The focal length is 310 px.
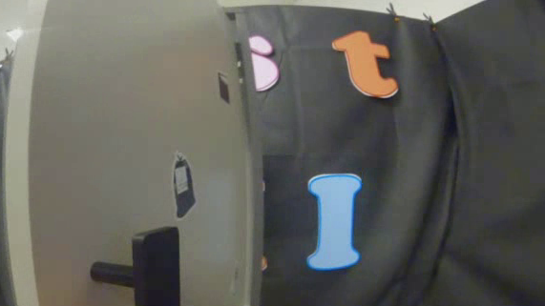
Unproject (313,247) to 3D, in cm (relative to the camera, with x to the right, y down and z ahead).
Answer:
(12.0, 27.9, 80.4)

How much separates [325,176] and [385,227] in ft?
0.75

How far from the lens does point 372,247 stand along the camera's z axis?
799mm

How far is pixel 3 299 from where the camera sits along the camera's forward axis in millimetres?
628

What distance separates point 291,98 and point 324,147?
0.557ft

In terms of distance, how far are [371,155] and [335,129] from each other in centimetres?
12.5

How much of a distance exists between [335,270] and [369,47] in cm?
72.6

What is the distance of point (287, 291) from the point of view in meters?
0.79

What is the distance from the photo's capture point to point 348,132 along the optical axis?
2.728 feet

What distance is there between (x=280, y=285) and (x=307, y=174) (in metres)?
0.35

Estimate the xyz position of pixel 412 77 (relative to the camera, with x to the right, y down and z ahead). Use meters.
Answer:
(0.429, -0.270, 0.839)

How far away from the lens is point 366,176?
81.9cm

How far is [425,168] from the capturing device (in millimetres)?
809

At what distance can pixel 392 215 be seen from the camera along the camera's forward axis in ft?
2.64

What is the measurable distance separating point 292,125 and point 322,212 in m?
0.27

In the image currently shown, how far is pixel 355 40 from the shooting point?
855mm

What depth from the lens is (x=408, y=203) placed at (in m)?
0.80

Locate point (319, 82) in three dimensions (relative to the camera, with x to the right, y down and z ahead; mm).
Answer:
(138, -225, 848)
